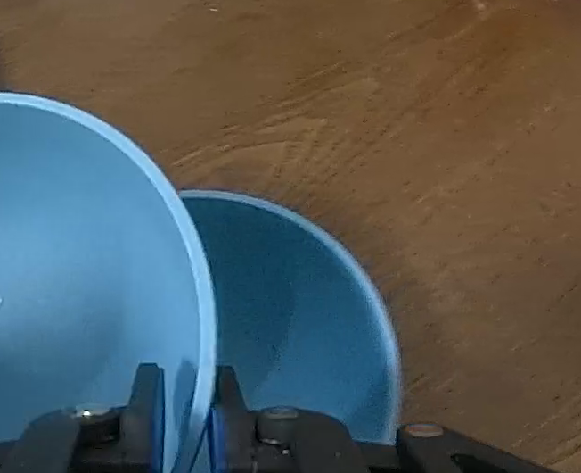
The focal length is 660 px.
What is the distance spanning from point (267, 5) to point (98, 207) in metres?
0.28

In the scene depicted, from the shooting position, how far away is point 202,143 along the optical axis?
1.180 ft

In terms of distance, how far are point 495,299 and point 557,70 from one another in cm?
16.2

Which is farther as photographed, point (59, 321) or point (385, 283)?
point (385, 283)

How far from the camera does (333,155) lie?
1.159 feet

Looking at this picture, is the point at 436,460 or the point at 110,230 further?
the point at 110,230

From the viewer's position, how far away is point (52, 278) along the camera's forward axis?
0.607ft

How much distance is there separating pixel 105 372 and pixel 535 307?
0.704 feet

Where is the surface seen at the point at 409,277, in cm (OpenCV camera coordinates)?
(5.8, 2.0, 31.9)

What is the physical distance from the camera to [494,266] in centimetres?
32.0

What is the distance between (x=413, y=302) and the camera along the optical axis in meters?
0.31

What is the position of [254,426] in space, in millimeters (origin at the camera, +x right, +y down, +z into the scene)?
(-5, 30, 102)

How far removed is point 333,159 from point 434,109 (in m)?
0.07

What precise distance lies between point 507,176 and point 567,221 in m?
0.04

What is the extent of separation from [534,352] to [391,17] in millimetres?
223

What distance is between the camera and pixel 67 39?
0.40 meters

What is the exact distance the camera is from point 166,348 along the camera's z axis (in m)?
0.16

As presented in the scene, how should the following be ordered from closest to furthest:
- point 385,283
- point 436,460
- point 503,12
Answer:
point 436,460 → point 385,283 → point 503,12

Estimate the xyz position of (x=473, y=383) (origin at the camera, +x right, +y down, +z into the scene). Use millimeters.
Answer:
(85, 67, 293)

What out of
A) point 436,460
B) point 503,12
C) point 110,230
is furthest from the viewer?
point 503,12

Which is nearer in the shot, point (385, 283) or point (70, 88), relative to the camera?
point (385, 283)

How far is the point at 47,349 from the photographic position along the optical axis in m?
0.19

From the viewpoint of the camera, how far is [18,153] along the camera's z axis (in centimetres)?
17.0
